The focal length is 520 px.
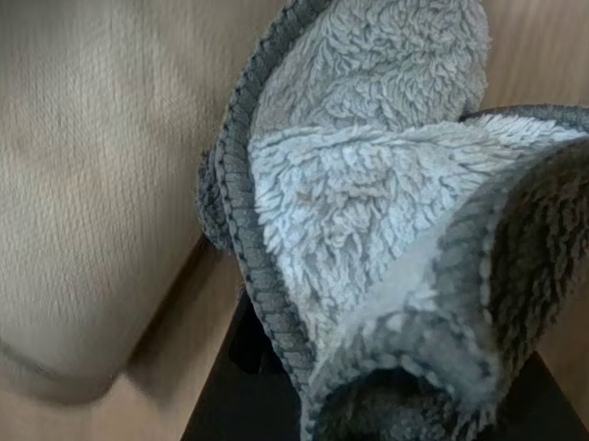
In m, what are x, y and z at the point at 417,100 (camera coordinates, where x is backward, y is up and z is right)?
(-0.111, 0.026, 0.026)

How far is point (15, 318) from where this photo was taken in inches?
12.55

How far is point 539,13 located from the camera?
0.620ft

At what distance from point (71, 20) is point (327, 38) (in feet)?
0.549

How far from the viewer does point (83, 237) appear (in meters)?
0.292

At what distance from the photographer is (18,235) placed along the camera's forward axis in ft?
0.965

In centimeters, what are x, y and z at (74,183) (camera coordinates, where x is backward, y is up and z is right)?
(-27.5, 1.9, -11.5)

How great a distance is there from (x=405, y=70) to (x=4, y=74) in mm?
212

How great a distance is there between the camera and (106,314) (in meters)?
0.324

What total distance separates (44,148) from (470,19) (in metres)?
0.223

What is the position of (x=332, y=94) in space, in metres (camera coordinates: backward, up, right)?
(-0.111, 0.027, 0.008)

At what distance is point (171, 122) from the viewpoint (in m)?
0.257

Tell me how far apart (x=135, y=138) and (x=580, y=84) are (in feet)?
0.651

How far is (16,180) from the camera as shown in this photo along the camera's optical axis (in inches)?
10.88

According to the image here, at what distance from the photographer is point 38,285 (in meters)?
0.309

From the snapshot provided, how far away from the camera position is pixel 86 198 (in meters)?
0.279
